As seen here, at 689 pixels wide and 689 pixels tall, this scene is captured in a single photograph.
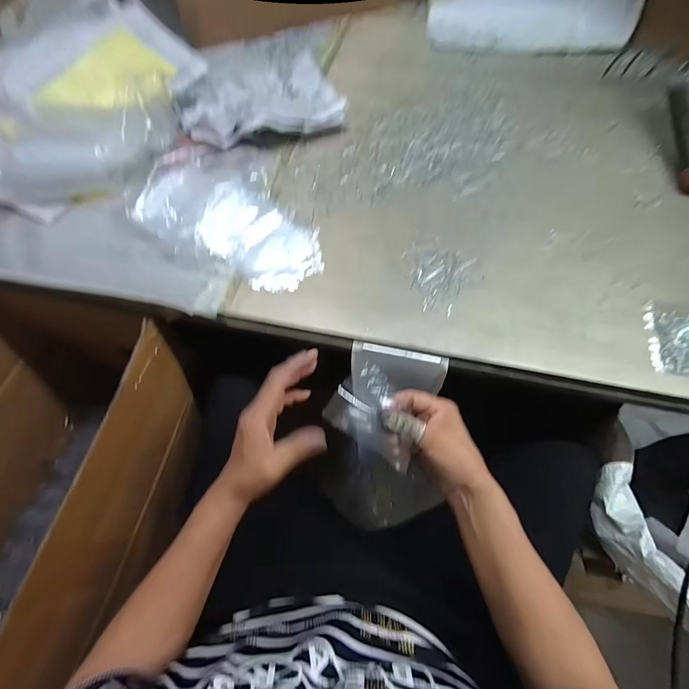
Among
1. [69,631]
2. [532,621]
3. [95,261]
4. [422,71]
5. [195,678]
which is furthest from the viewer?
[422,71]

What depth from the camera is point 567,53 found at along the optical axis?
69.4cm

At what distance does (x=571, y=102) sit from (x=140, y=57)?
785mm

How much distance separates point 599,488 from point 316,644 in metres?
0.435

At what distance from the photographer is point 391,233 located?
0.486 metres

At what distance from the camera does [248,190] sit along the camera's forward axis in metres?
0.521

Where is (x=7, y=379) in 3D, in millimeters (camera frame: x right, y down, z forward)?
(-598, 62, 597)

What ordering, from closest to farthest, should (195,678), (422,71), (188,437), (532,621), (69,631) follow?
(195,678)
(532,621)
(69,631)
(188,437)
(422,71)

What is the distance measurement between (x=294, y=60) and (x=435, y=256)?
0.529 metres

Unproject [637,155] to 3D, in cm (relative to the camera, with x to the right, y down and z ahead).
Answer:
(46.8, -30.3, 53.8)

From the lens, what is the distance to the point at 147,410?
466mm

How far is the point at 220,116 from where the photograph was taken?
0.572 metres

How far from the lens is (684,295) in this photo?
0.422m

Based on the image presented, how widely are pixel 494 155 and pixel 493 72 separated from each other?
0.850ft

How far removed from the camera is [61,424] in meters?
0.716

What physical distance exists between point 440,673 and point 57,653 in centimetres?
42.4

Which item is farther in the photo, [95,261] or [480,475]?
[95,261]

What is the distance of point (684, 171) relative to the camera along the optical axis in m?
0.502

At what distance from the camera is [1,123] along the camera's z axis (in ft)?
1.774

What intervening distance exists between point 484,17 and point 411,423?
91.1cm

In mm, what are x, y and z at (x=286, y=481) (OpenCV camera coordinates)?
(-75, 179, 440)

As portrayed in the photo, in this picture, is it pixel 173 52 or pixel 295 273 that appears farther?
pixel 173 52

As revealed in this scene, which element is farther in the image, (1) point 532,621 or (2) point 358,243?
(2) point 358,243
